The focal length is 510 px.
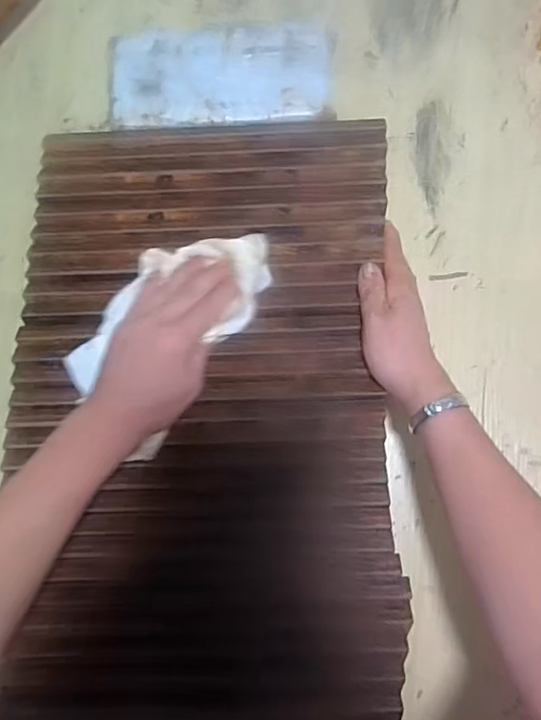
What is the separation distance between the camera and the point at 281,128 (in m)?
0.460

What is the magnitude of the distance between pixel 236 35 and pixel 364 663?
1.769ft

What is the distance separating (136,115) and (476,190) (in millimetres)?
333

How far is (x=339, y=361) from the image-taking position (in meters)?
0.425

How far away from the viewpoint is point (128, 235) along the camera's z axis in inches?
17.55

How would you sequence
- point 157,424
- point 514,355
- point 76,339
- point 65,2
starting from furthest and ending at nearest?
point 65,2
point 514,355
point 76,339
point 157,424

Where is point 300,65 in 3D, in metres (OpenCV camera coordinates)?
(0.027, -0.268, 0.459)

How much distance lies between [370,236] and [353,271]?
3.6cm

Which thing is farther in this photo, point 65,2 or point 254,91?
point 65,2

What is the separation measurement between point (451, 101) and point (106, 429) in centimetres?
46.0

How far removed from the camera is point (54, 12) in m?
0.536

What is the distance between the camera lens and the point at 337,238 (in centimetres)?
44.7

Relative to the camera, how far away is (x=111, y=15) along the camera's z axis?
53.6cm

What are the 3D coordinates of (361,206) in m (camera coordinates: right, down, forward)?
(0.080, -0.135, 0.449)

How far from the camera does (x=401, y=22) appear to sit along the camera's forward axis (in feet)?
1.758

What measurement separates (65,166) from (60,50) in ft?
0.573

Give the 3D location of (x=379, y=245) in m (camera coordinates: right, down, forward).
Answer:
(0.094, -0.099, 0.444)

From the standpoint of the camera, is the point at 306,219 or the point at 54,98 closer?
the point at 306,219

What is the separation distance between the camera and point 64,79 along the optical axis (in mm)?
524

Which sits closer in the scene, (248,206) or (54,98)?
(248,206)

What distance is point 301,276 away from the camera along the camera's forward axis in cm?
44.2

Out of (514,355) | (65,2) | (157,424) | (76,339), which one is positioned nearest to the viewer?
(157,424)

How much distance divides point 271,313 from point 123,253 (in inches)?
5.55
